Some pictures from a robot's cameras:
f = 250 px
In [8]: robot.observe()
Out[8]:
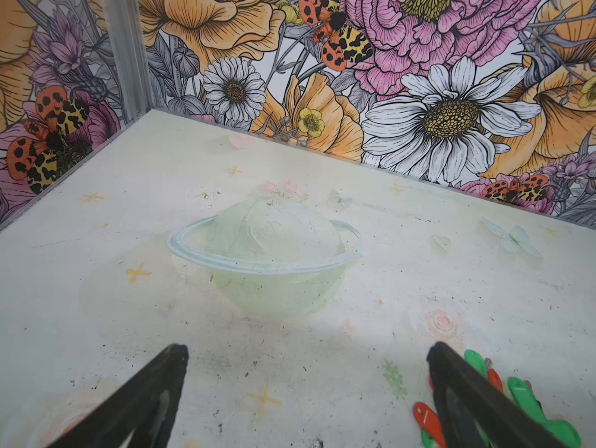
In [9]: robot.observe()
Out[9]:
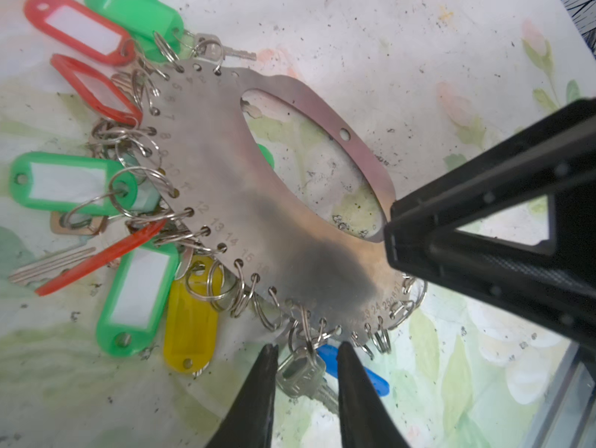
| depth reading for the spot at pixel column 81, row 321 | 0.111 m. |
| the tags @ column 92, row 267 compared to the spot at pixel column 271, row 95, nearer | The tags @ column 92, row 267. |
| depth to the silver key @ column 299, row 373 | 0.123 m. |
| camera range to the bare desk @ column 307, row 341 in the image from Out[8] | 0.278 m. |
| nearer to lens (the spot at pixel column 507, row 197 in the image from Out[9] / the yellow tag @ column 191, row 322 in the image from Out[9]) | The spot at pixel column 507, row 197 in the image from Out[9]. |
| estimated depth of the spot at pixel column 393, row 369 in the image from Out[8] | 0.278 m. |
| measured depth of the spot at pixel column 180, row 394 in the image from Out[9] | 0.117 m. |
